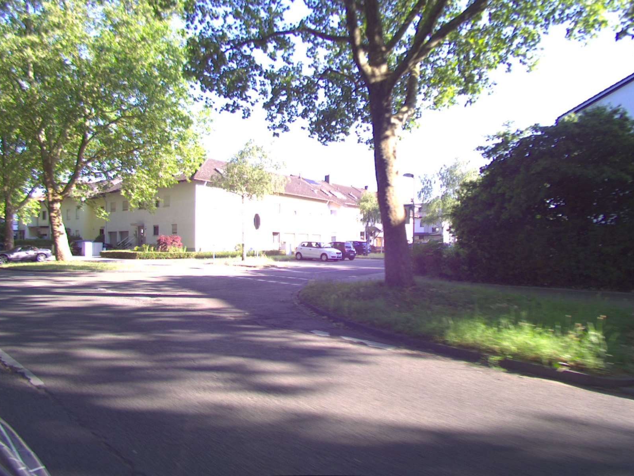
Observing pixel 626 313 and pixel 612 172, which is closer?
pixel 626 313

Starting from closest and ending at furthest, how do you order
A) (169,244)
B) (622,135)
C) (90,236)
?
(622,135) → (169,244) → (90,236)

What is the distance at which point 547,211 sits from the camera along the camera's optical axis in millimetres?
12761

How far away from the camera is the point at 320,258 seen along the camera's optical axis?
96.3ft

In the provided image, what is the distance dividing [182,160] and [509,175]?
63.5 feet

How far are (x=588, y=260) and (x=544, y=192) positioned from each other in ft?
9.11

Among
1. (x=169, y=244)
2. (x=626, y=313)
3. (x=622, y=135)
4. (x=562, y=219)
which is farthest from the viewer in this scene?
(x=169, y=244)

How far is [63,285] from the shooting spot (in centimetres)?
1387

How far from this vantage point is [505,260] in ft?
42.3

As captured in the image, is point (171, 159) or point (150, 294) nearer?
point (150, 294)

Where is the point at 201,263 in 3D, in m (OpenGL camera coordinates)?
(-7.75, -1.65, -26.67)

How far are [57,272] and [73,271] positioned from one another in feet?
2.39

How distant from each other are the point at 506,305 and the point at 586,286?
19.9ft

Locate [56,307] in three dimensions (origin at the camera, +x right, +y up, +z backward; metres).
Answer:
(-6.14, -1.58, -9.36)

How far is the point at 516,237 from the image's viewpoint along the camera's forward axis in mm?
12710

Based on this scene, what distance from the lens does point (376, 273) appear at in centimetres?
2127

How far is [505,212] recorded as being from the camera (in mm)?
12952

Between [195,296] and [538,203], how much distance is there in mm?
9628

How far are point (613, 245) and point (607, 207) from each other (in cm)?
150

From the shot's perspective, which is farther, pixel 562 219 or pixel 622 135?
pixel 562 219

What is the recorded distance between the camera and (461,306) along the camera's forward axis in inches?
302

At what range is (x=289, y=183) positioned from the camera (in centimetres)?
2650

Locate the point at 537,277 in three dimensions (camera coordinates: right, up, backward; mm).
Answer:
(7115, -1251, -12744)
